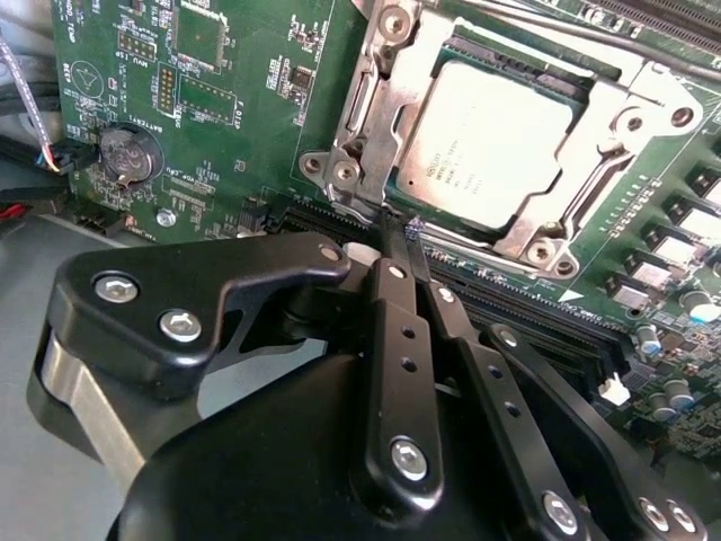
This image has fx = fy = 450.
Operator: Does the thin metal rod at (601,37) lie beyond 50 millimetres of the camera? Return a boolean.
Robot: True
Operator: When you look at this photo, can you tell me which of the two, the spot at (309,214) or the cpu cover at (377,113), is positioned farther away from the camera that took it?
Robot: spot at (309,214)
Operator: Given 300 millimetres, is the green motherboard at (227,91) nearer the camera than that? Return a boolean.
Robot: True
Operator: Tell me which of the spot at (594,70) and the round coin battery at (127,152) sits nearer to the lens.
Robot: spot at (594,70)
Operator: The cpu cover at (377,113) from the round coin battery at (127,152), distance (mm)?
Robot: 93
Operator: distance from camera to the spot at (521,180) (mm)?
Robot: 132
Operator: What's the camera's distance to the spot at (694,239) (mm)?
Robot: 137
